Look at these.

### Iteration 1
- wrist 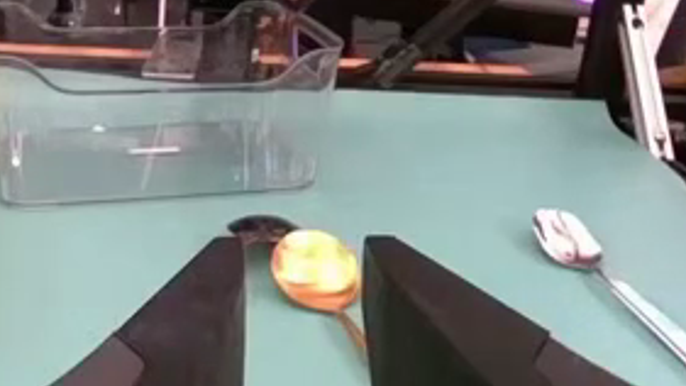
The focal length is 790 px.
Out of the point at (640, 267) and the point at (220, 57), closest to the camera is the point at (640, 267).
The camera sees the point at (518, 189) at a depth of 61.6 cm.

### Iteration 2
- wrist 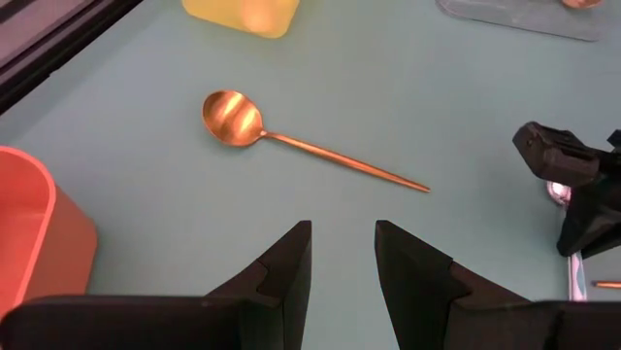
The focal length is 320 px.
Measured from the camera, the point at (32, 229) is 21.9 cm away.
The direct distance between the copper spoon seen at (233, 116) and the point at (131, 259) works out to 13.1 cm.

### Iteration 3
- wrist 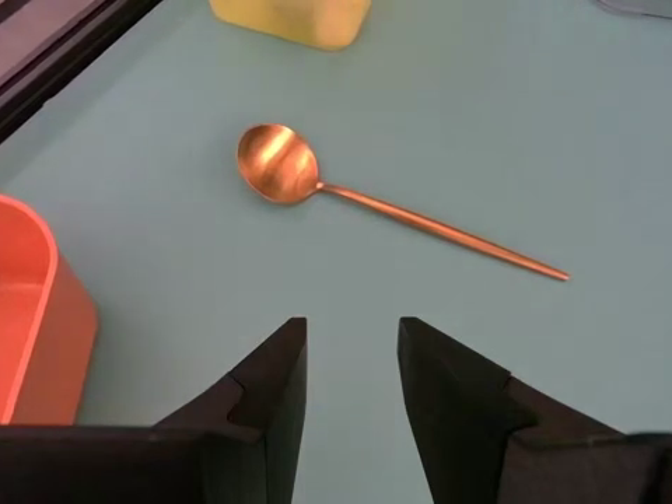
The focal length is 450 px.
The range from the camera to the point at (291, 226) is 27.2 cm.

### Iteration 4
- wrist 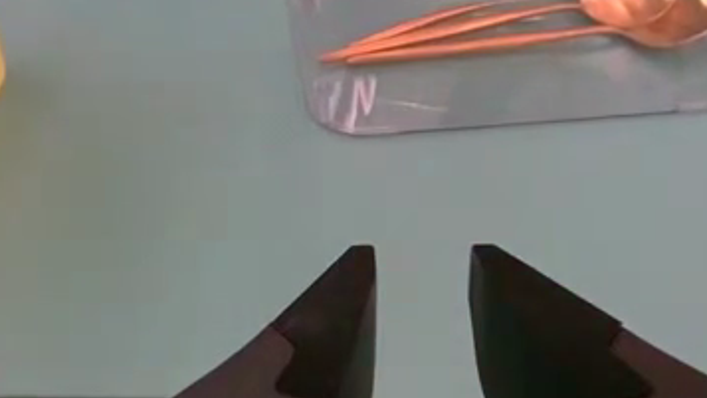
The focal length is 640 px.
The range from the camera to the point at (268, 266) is 25.9 cm.
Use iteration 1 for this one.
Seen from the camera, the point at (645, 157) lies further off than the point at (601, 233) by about 14.3 cm.

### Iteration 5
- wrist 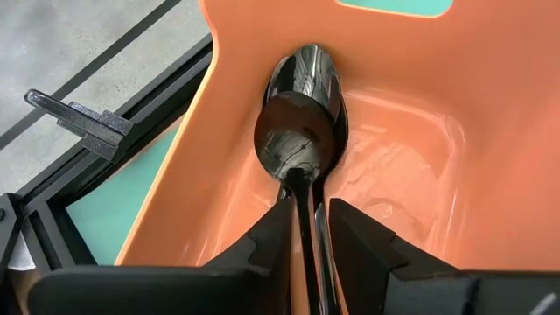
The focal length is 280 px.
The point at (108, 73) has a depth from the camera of 147.8 cm.
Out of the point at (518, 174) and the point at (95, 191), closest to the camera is the point at (518, 174).
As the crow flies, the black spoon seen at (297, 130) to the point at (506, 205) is 8.9 cm.

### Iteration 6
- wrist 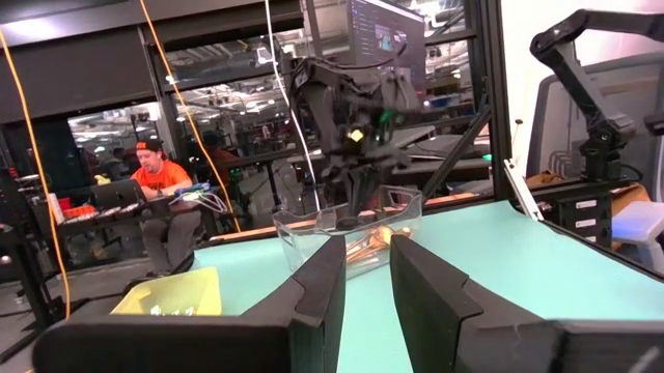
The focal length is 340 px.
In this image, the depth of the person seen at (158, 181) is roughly 277.6 cm.
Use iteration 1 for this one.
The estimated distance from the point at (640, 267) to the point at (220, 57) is 36.3 cm.
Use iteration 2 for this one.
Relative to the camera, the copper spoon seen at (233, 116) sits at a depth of 25.6 cm.
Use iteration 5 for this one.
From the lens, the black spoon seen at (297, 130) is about 12.2 cm away.
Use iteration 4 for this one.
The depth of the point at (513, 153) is 29.5 cm.
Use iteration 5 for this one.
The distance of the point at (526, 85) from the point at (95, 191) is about 23.5 cm.
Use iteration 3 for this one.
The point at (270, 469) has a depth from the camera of 6.2 cm.
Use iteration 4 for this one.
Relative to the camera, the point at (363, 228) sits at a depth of 26.9 cm.
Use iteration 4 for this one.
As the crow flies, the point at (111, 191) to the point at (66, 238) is 2.8 cm.
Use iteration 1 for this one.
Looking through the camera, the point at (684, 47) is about 148.9 cm away.
